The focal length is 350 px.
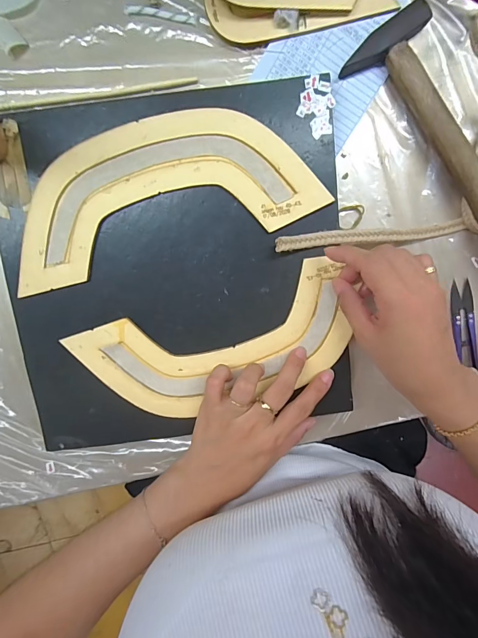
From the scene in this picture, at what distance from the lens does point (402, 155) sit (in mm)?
317

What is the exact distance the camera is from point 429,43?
307mm

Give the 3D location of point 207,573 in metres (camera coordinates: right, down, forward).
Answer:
(-0.019, 0.149, 0.205)

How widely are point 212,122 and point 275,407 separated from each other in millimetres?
244

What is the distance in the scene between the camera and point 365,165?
1.056 feet

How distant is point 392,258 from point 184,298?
0.177 m

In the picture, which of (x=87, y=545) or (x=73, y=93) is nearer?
(x=87, y=545)

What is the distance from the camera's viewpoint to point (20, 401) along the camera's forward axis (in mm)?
353

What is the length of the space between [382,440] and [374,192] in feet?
0.905

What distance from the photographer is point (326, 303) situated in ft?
1.040

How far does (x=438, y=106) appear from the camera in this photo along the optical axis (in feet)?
0.962

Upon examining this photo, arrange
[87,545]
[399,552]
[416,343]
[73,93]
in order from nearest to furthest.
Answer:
1. [399,552]
2. [416,343]
3. [87,545]
4. [73,93]

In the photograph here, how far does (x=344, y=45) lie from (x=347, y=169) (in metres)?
0.102

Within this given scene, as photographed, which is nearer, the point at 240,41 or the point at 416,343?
the point at 416,343

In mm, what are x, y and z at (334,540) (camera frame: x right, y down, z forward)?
(55, 128, 202)

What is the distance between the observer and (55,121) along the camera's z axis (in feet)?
0.975

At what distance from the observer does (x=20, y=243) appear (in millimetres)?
312

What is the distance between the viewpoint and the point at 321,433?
366 mm

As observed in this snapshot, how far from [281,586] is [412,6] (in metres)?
0.436

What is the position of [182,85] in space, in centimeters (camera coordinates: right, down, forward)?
(-5.0, -20.7, 31.0)

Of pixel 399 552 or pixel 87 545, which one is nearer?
pixel 399 552

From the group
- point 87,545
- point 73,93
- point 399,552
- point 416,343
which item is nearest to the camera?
point 399,552

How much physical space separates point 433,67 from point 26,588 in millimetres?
555
